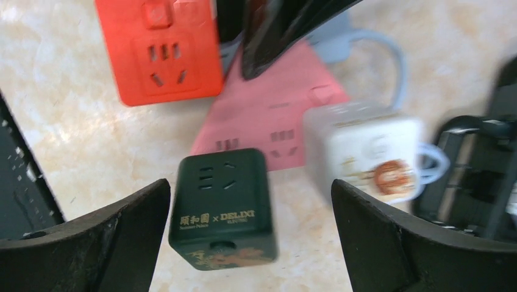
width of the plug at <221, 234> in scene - 55 millimeters
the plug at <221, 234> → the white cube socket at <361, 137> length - 91 millimeters
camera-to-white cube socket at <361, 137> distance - 143 millimeters
